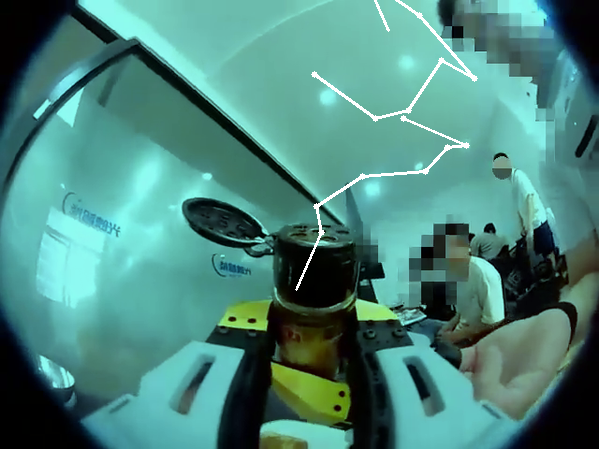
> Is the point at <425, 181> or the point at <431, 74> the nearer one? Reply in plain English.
Closer: the point at <431, 74>
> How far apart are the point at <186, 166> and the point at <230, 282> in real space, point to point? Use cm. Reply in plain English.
About 58.9 cm, straight-line.
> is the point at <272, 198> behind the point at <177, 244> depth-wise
Yes.
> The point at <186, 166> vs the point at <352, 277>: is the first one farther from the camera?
Yes.
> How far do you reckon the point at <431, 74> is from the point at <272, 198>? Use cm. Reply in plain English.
180.4 cm or so.
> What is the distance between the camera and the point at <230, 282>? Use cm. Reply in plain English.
Around 80.6 cm.
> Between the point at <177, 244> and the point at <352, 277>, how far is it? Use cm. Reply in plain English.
About 75.7 cm.
